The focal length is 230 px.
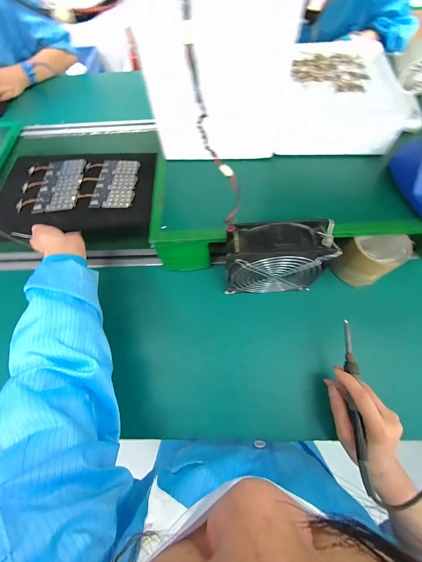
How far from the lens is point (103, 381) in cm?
29.1

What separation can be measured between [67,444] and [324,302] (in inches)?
18.04

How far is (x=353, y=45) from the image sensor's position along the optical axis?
17.53 inches

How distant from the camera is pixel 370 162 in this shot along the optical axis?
42.5cm

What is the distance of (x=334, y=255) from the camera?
0.31 metres

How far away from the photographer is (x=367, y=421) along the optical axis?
284mm

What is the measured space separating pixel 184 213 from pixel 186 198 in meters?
0.04

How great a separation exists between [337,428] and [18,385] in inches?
15.44

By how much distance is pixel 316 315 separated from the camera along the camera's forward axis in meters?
0.46

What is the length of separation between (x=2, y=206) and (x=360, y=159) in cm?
69.7

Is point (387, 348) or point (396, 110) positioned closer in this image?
point (396, 110)

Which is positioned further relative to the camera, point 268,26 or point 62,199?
point 62,199

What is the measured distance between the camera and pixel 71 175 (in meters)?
0.50

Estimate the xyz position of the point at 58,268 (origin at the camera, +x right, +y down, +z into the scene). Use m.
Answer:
(-0.225, -0.019, 0.340)

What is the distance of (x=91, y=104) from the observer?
0.92 meters

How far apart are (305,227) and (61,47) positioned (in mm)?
1057

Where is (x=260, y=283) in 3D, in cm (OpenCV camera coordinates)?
(8.4, 0.4, 38.9)

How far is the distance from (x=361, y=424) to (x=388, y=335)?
1.522ft

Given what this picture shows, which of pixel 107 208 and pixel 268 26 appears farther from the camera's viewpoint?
pixel 107 208

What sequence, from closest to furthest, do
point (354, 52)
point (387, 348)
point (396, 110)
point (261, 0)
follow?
point (261, 0)
point (396, 110)
point (354, 52)
point (387, 348)

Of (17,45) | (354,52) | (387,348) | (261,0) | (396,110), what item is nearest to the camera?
(261,0)

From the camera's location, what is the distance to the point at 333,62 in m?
0.44

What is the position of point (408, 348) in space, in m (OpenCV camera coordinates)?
(0.497, 0.171, 0.578)
